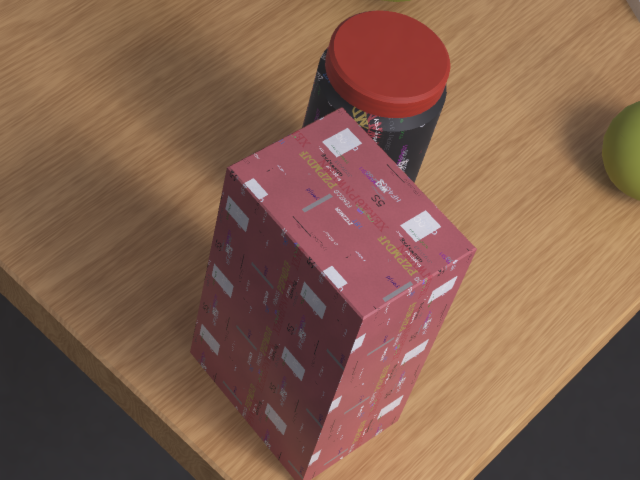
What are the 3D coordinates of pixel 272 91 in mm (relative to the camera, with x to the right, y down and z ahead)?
(-29, -90, 876)

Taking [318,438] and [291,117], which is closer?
[318,438]

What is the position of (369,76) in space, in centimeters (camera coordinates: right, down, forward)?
(2.4, -7.9, 70.1)

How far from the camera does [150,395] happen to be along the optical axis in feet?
2.437

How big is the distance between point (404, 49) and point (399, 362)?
156 mm

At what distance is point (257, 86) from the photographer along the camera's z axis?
0.876 meters

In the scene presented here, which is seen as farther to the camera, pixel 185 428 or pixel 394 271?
pixel 185 428

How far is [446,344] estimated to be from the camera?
0.792m

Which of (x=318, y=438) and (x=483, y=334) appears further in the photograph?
(x=483, y=334)

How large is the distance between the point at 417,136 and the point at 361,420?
0.471ft

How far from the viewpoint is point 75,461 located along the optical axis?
1.421 m

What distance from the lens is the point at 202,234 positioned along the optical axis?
2.645ft

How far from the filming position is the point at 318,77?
722 mm

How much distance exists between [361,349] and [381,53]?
163 mm

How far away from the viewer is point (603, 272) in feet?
2.757

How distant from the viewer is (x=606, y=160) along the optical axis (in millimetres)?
858

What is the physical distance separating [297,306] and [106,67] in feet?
0.937
